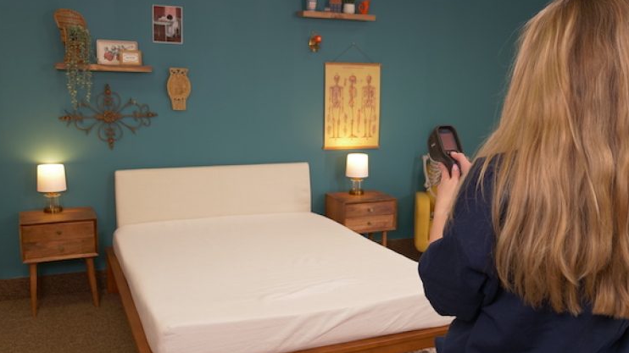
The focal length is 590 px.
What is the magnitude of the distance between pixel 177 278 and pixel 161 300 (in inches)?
11.2

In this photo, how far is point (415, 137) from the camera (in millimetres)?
5011

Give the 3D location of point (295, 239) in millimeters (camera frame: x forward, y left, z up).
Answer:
(3630, 116, -384)

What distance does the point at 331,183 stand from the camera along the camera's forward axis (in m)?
4.77

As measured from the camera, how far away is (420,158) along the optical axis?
5.05 m

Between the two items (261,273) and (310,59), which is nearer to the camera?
(261,273)

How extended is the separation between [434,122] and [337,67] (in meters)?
1.03

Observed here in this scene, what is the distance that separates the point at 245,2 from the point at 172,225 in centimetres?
166

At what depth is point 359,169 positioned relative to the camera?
14.7 ft

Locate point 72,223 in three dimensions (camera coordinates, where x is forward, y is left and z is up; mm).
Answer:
(3619, 1467, -288)

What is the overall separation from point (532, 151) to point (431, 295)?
341 millimetres

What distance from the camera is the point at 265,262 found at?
10.2ft

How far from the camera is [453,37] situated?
5034mm

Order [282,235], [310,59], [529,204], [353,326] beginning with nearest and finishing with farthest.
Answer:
1. [529,204]
2. [353,326]
3. [282,235]
4. [310,59]

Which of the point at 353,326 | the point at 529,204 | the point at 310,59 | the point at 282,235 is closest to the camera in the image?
the point at 529,204

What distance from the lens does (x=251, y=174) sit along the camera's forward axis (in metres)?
4.32

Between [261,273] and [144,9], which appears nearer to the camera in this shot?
[261,273]

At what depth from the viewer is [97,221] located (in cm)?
383

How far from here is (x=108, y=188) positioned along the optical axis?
4078 mm

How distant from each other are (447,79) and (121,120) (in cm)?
268

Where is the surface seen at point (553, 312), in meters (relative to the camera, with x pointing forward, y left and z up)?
(1.03, -0.42, -0.24)

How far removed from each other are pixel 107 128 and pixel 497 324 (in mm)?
3472

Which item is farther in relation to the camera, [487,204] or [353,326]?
[353,326]
